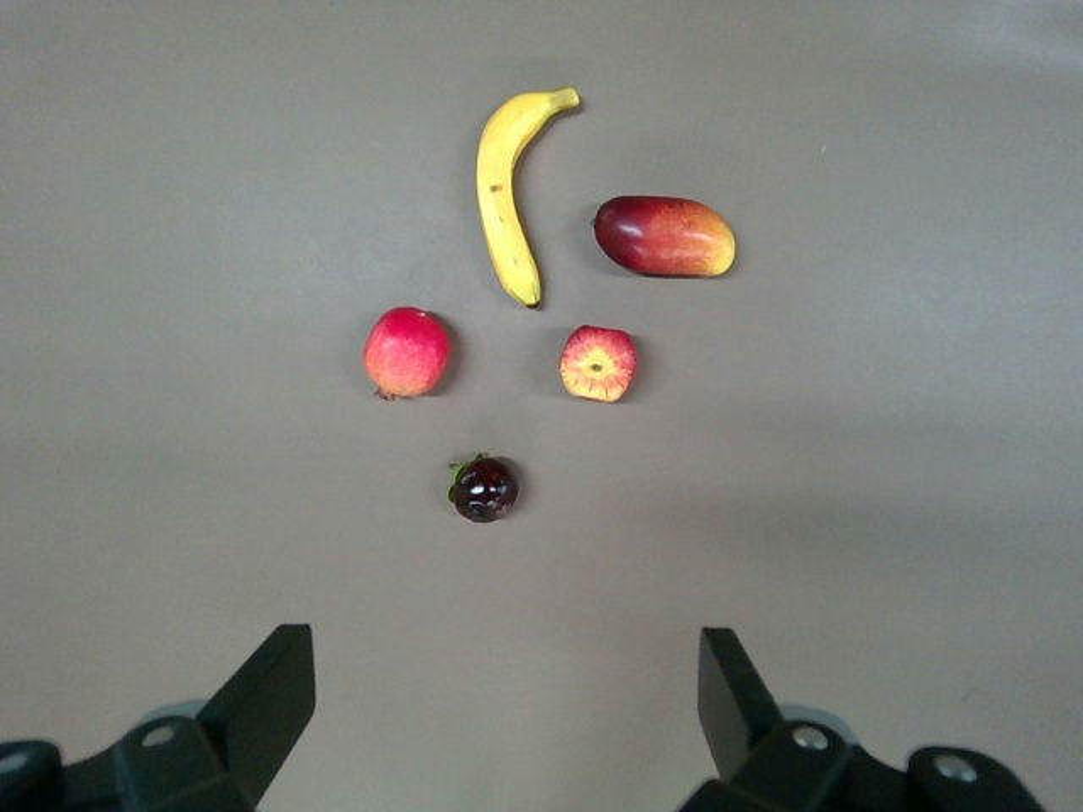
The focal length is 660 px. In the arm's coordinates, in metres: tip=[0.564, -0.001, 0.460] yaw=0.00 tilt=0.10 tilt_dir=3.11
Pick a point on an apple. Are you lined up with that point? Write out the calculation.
Apple: pixel (599, 359)
Going straight down, the gripper lands at: (583, 436)
Offset right in the picture: about 0.018 m
Offset up in the picture: about 0.073 m
Picture right, in the arm's axes = (cos(yaw), sin(yaw)) = (cos(0.00), sin(0.00)) = (1.000, 0.000)
Picture up, in the arm's axes = (-sin(yaw), cos(yaw)) = (0.000, 1.000)
Move = offset right * picture right + offset up * picture up = 0.018 * (1.000, 0.000) + 0.073 * (0.000, 1.000) = (0.018, 0.073) m
Target = tip + move = (0.564, -0.001) + (0.018, 0.073) = (0.582, 0.072) m
Distance to move = sqrt(0.018^2 + 0.073^2) = 0.075 m
Lined up (within 0.02 m)? 0.075 >= 0.02, so no
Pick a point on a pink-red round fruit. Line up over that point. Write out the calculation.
Pink-red round fruit: pixel (408, 347)
Going straight down, the gripper lands at: (583, 436)
Offset right in the picture: about -0.146 m
Offset up in the picture: about 0.086 m
Picture right, in the arm's axes = (cos(yaw), sin(yaw)) = (cos(0.00), sin(0.00)) = (1.000, 0.000)
Picture up, in the arm's axes = (-sin(yaw), cos(yaw)) = (0.000, 1.000)
Move = offset right * picture right + offset up * picture up = -0.146 * (1.000, 0.000) + 0.086 * (0.000, 1.000) = (-0.146, 0.086) m
Target = tip + move = (0.564, -0.001) + (-0.146, 0.086) = (0.418, 0.085) m
Distance to move = sqrt((-0.146)^2 + 0.086^2) = 0.169 m
Already lined up (within 0.02 m)? 0.169 >= 0.02, so no
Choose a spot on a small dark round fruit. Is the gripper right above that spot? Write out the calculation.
Small dark round fruit: pixel (483, 491)
Going straight down, the gripper lands at: (583, 436)
Offset right in the picture: about -0.090 m
Offset up in the picture: about -0.045 m
Picture right, in the arm's axes = (cos(yaw), sin(yaw)) = (cos(0.00), sin(0.00)) = (1.000, 0.000)
Picture up, in the arm's axes = (-sin(yaw), cos(yaw)) = (0.000, 1.000)
Move = offset right * picture right + offset up * picture up = -0.090 * (1.000, 0.000) + (-0.045) * (0.000, 1.000) = (-0.090, -0.045) m
Target = tip + move = (0.564, -0.001) + (-0.090, -0.045) = (0.474, -0.046) m
Distance to move = sqrt((-0.090)^2 + (-0.045)^2) = 0.101 m
Lined up (within 0.02 m)? 0.101 >= 0.02, so no
